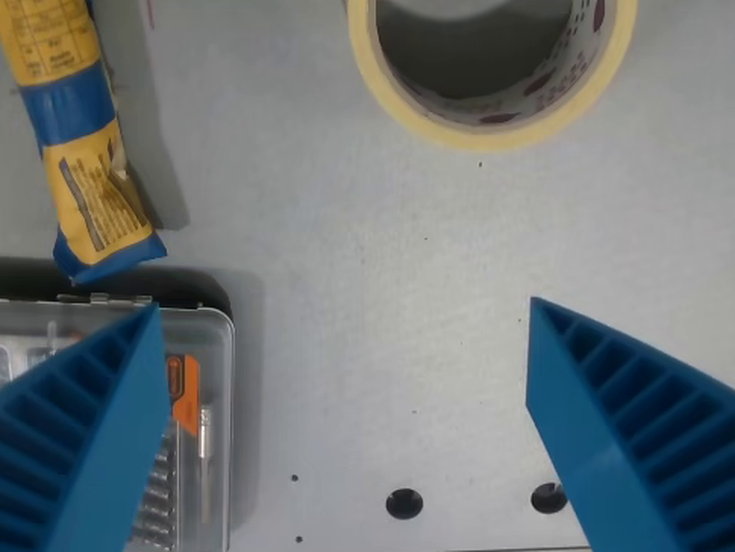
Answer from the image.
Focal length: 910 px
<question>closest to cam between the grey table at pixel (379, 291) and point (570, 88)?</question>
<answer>Point (570, 88).</answer>
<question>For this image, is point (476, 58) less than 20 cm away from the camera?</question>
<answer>No.</answer>
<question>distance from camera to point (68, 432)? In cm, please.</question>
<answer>About 11.7 cm.</answer>
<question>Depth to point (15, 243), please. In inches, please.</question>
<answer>About 15.1 in.</answer>
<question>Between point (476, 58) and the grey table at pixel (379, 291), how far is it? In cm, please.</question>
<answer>About 10.5 cm.</answer>
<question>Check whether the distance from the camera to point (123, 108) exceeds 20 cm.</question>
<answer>Yes.</answer>
